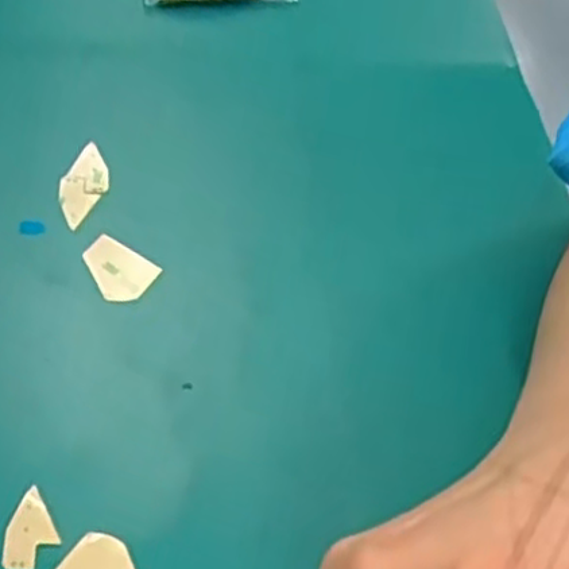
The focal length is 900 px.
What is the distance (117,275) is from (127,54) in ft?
0.42

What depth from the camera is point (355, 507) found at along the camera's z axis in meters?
0.33

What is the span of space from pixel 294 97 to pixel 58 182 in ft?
0.39

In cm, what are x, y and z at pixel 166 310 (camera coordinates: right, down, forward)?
(-4.6, 1.0, 34.5)

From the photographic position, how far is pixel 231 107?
0.40 metres

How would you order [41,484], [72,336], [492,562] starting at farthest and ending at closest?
[72,336] → [41,484] → [492,562]

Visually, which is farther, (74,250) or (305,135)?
(305,135)

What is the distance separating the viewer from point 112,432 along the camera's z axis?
1.020 feet

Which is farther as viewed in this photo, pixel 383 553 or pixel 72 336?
pixel 72 336

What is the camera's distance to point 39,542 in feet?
0.94

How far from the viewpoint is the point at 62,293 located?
0.34m

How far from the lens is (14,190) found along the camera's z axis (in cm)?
37.2

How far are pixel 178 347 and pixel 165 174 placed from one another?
84 millimetres

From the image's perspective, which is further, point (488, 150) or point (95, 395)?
point (488, 150)

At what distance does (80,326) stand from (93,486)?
6.3cm

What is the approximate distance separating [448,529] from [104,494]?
0.528 feet

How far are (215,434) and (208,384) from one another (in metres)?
0.02

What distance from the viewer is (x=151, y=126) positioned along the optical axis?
0.39m

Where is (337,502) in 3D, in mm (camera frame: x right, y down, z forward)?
(19, 77, 325)

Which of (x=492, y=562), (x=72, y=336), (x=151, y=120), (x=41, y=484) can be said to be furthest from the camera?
(x=151, y=120)

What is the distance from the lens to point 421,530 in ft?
0.56

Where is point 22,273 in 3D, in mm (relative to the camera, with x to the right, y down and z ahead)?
(-103, -4, 346)

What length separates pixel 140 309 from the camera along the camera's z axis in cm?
34.3
